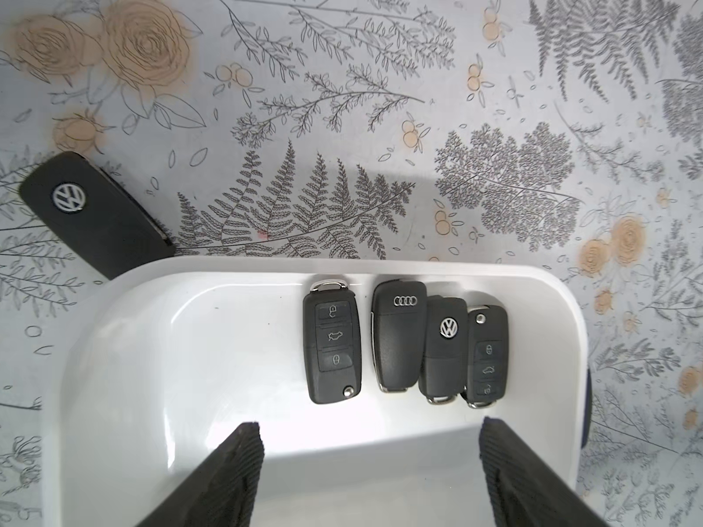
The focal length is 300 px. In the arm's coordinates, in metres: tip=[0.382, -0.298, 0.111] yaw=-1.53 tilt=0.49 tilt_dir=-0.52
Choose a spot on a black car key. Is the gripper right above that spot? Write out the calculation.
Black car key: pixel (330, 312)
Spot straight below the gripper: (328, 350)
Gap right in the image ≈ 0.002 m
Gap up in the image ≈ 0.021 m
Image right, in the arm's axes = (cos(yaw), sin(yaw)) = (cos(-1.53), sin(-1.53)) = (0.041, -0.999)
Image up, in the arm's axes = (-sin(yaw), cos(yaw)) = (0.999, 0.041)
Move = gap right × image right + gap up × image up = 0.002 × (0.041, -0.999) + 0.021 × (0.999, 0.041) = (0.021, -0.001) m
Target = tip + move = (0.382, -0.298) + (0.021, -0.001) = (0.403, -0.299) m
Length of the move = √(0.021² + (-0.001)²) = 0.021 m
Lined up (within 0.02 m)? 0.021 ≥ 0.02, so no
